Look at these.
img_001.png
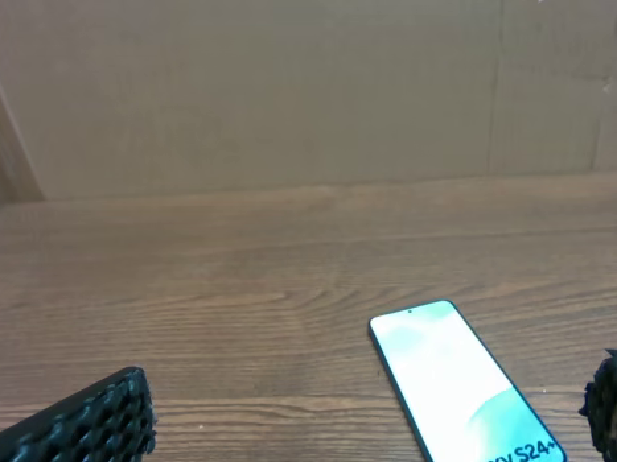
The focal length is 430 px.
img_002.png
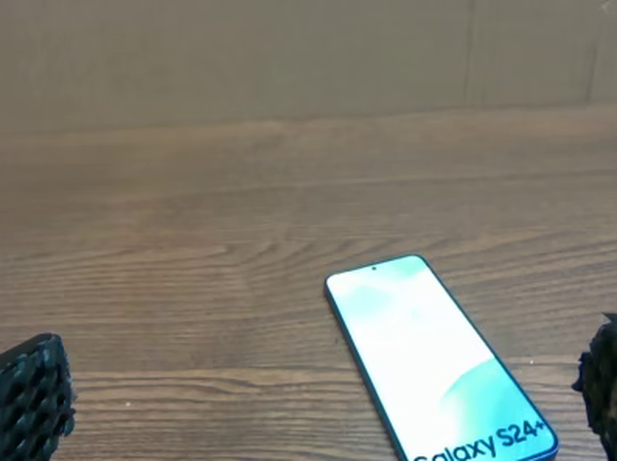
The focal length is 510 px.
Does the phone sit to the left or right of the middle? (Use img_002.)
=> Right
